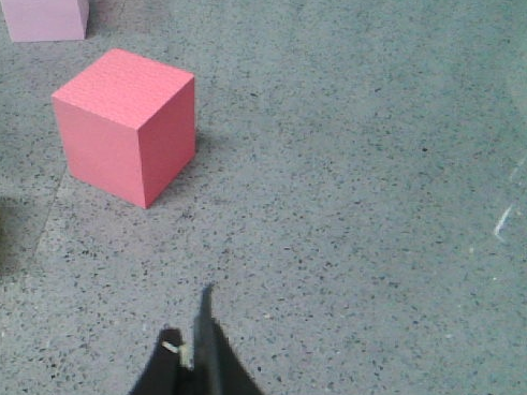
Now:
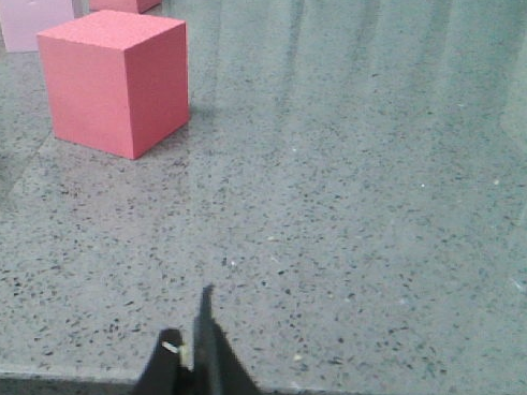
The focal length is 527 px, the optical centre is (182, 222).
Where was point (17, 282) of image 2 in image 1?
[53, 363]
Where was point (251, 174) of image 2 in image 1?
[252, 231]
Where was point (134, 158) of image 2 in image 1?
[146, 207]
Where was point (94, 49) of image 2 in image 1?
[109, 122]
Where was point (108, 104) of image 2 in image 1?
[122, 165]
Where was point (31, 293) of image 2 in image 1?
[65, 376]
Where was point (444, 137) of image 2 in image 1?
[433, 186]
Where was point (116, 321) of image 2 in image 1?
out of view
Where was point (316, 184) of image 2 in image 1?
[310, 246]
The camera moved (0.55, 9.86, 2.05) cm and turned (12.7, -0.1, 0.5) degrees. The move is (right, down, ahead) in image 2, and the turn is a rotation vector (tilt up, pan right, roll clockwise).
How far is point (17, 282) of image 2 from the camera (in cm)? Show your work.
Match in image 1: (53, 363)
Lens distortion: small
Corrected for the turn = (53, 363) rotated by (-12.7, 0.1, -0.5) degrees = (44, 500)
Parallax in y = 500 - 282 = 218 px
Pixels from centre = 500 - 222 = 278 px
Depth = (focal length × move down - pixels from centre × move ahead) / parallax = (527 × 9.86 - 278 × 2.05) / 218 = (5196.22 - 569.9) / 218 = 4626.32 / 218 = 21.2 cm
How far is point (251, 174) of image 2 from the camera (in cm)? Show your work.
Match in image 1: (252, 231)
Lens distortion: small
Corrected for the turn = (252, 231) rotated by (-12.7, 0.1, -0.5) degrees = (256, 350)
Parallax in y = 350 - 174 = 176 px
Pixels from centre = 350 - 222 = 128 px
Depth = (focal length × move down - pixels from centre × move ahead) / parallax = (527 × 9.86 - 128 × 2.05) / 176 = (5196.22 - 262.4) / 176 = 4933.82 / 176 = 28.0 cm
